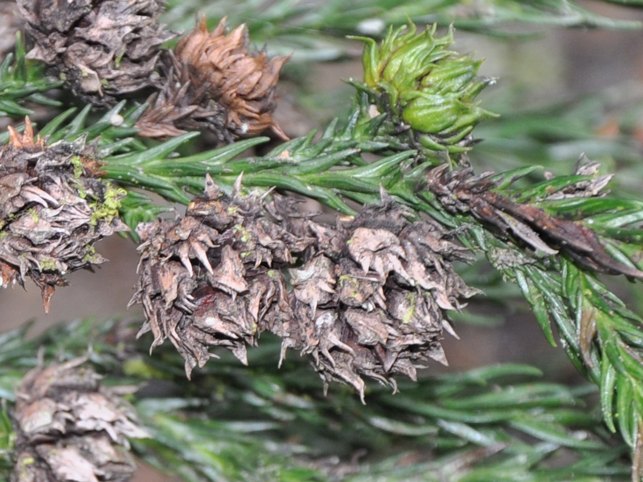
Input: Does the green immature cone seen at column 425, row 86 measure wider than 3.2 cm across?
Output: no
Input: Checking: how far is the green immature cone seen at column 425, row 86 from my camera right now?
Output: 15.2 cm
